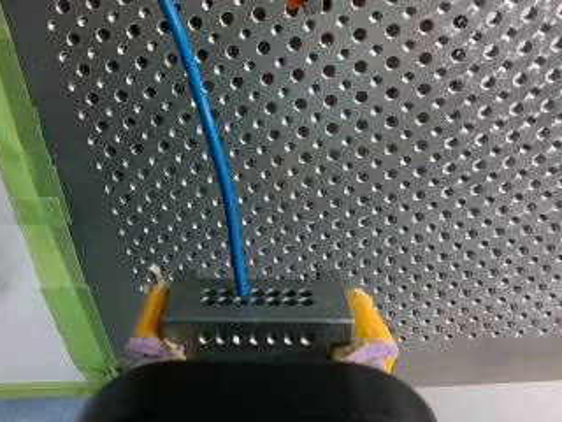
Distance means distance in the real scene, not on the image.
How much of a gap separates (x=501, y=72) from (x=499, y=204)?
10.1 centimetres

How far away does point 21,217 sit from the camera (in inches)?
16.20

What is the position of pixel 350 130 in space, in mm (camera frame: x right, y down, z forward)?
(48, -55, 369)

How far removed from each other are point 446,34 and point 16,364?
0.484m

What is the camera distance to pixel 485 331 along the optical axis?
47.1 centimetres

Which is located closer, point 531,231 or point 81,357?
point 531,231

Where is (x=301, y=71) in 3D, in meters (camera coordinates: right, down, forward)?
(0.013, -0.091, 0.351)

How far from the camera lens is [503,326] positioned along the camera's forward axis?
1.532ft

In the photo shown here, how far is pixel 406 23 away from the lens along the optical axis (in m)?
0.332

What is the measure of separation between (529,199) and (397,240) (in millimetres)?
97

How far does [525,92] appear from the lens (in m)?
0.355

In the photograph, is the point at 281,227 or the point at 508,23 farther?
the point at 281,227

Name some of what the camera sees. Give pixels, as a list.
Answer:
- black connector (255, 315)
- blue cable (216, 159)

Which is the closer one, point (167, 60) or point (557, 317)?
point (167, 60)

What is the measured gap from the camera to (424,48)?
340 mm

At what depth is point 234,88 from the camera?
35.4cm

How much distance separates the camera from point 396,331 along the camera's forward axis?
0.474 m

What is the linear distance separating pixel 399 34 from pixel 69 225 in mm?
282
